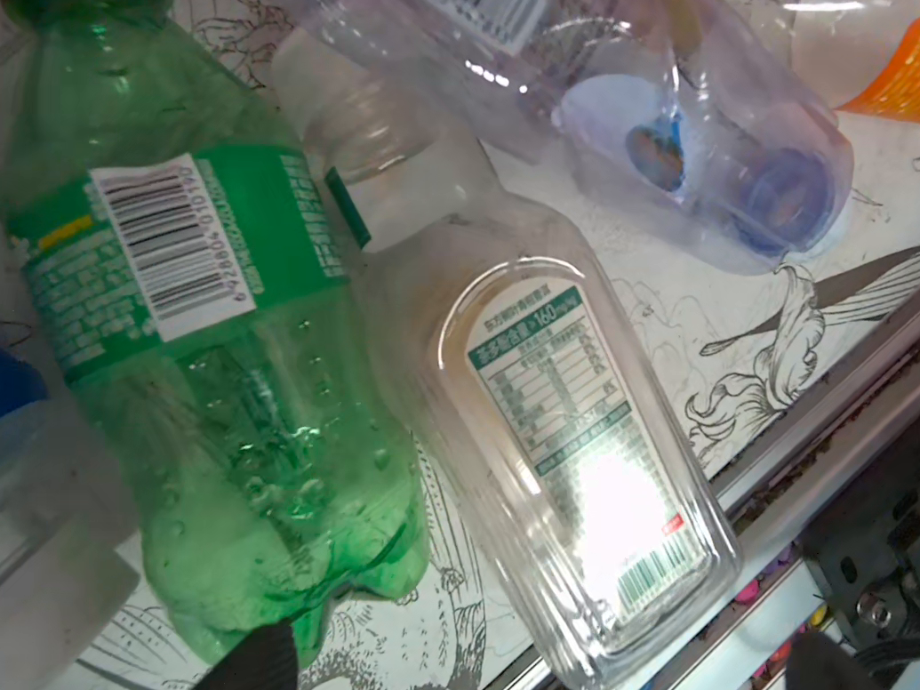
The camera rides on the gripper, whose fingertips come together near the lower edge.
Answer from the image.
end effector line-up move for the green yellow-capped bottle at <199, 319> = 6.6 cm to the left, 3.7 cm up
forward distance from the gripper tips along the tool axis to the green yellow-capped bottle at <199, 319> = 4.1 cm
